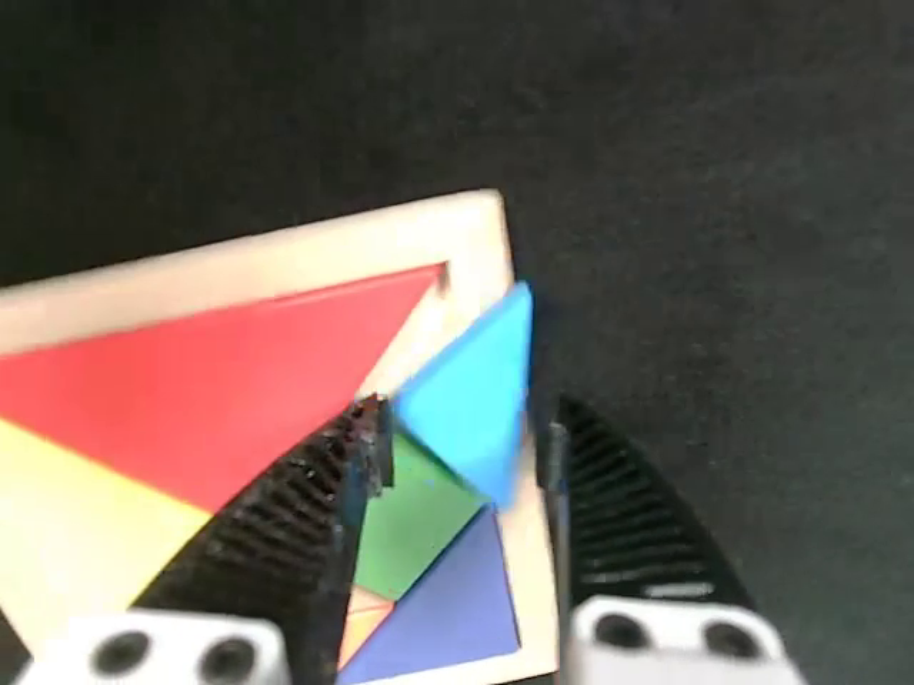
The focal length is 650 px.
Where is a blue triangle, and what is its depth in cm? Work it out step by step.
Location: (471, 377)
Edge pixels: (409, 379), (528, 397)
Span in the image = √((528 − 409)² + (397 − 379)²) = 120 px
Actual span ≈ 2.7 cm
Distance = focal length × actual span / span in the image = 650 × 2.7 / 120 = 14.6 cm
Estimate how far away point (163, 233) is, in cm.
12.8
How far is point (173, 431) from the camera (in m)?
0.136
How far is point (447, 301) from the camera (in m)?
0.132
